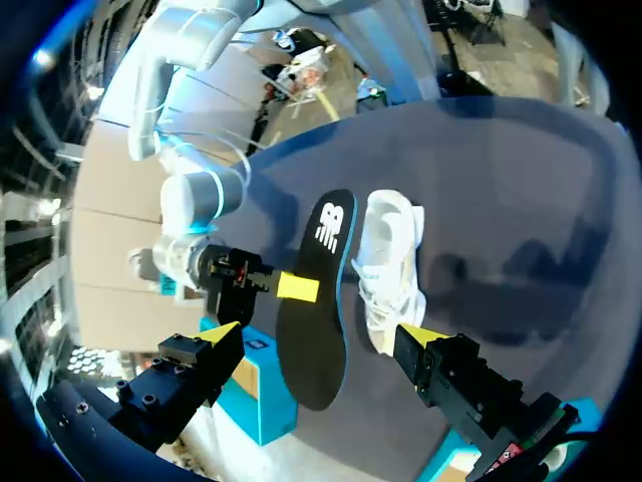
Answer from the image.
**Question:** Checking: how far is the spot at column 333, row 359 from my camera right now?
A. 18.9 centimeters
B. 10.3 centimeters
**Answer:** A

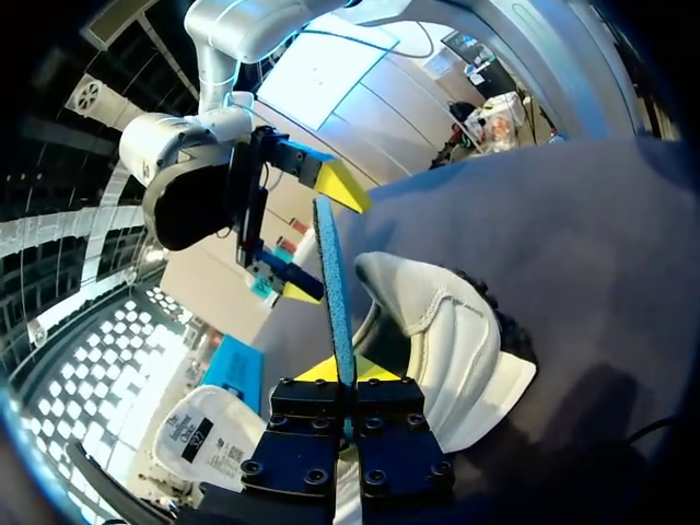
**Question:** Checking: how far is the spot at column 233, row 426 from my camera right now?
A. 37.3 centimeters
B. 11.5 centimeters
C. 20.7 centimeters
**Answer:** B

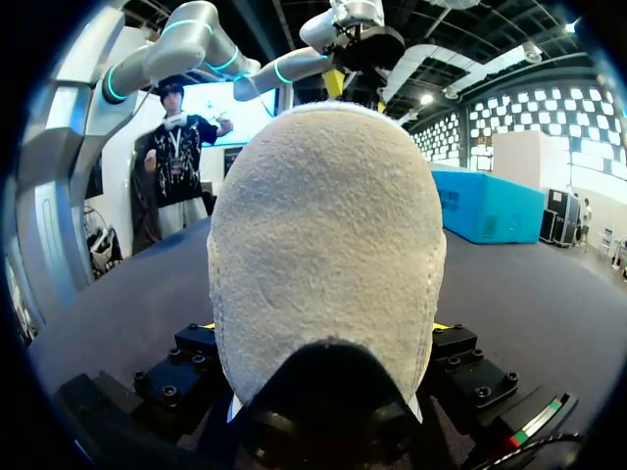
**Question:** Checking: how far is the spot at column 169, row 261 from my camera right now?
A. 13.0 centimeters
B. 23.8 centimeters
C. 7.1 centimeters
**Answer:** B

